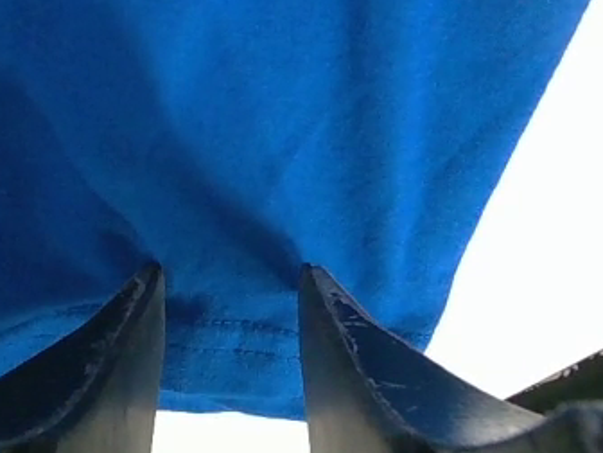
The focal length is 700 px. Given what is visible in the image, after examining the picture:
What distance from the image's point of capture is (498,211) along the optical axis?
6.90 inches

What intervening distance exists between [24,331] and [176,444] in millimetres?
61

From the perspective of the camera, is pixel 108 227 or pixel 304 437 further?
pixel 304 437

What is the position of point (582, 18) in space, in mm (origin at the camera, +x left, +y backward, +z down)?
(-56, -144, -42)

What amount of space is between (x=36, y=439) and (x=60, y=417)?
0.46 inches

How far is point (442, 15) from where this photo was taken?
0.436 ft

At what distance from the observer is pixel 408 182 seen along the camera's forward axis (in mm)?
153

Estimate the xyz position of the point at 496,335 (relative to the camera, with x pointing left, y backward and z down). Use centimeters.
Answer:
(-5.5, -20.7, 3.1)

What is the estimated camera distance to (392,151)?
146 mm

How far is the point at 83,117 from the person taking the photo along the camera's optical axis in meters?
0.125

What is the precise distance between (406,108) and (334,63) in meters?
0.019

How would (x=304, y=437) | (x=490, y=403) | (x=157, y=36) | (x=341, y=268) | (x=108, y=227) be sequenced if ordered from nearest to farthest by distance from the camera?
(x=490, y=403) < (x=157, y=36) < (x=108, y=227) < (x=341, y=268) < (x=304, y=437)

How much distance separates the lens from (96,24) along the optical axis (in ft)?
0.377

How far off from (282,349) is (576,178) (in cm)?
8.3

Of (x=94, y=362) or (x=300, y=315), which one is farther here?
(x=300, y=315)

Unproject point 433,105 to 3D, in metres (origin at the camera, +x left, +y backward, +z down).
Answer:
(-0.027, -0.144, -0.025)

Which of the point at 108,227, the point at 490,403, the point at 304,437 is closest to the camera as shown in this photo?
the point at 490,403

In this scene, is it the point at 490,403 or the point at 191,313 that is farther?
the point at 191,313

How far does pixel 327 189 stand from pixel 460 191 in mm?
33

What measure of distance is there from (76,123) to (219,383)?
72 millimetres

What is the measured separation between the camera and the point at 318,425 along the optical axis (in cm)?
12.1

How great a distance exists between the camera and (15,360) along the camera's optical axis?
15.0 centimetres

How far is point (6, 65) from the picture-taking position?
4.59 inches
